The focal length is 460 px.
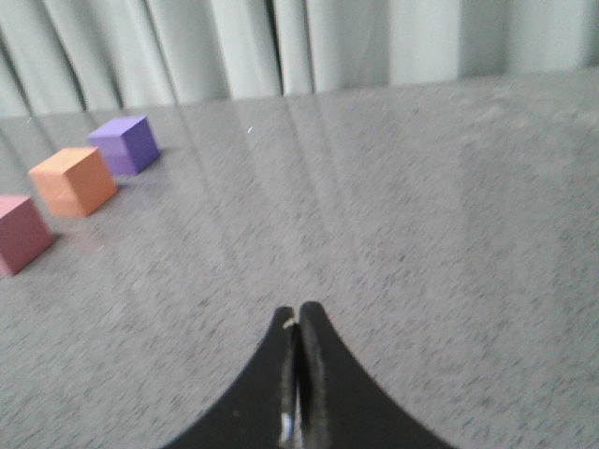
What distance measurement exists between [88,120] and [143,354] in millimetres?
765

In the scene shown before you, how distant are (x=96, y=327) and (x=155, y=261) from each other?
0.280ft

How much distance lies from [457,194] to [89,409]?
342 mm

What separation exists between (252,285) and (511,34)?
1.603ft

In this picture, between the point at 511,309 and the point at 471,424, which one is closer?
the point at 471,424

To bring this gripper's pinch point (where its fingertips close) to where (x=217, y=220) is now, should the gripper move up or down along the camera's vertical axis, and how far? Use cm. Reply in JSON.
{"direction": "up", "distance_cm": 2.6}

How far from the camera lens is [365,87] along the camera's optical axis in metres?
0.741

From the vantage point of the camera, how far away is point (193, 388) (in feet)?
1.001

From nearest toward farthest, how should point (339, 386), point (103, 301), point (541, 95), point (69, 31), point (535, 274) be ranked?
1. point (339, 386)
2. point (535, 274)
3. point (103, 301)
4. point (541, 95)
5. point (69, 31)

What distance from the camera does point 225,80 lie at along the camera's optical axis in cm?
85.5

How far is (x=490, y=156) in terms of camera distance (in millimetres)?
466

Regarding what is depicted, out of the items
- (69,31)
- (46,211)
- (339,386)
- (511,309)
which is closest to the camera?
(339,386)

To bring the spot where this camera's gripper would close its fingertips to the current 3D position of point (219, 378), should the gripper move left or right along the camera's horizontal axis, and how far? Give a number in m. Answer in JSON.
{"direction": "left", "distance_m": 0.057}

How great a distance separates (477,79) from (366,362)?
1.640 ft

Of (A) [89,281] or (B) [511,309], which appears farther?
(A) [89,281]

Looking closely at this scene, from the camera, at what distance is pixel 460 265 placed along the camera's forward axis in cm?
34.5

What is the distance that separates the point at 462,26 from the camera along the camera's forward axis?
62.2 cm

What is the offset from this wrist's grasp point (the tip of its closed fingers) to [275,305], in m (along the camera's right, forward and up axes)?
(-0.022, 0.237, -0.038)

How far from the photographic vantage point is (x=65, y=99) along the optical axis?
0.965 meters

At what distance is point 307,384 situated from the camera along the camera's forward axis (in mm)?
88

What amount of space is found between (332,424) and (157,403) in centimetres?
27.3

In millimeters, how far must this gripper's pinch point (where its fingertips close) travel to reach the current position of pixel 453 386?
180

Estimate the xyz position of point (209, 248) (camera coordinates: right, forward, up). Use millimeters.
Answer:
(-91, 445, -33)

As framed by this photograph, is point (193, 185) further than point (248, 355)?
Yes

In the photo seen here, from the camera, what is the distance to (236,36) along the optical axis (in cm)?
76.7

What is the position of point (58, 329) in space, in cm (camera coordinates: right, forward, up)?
(-20.8, 39.4, -9.8)

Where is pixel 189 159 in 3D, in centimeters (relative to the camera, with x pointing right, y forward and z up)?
(-16.1, 65.1, 7.9)
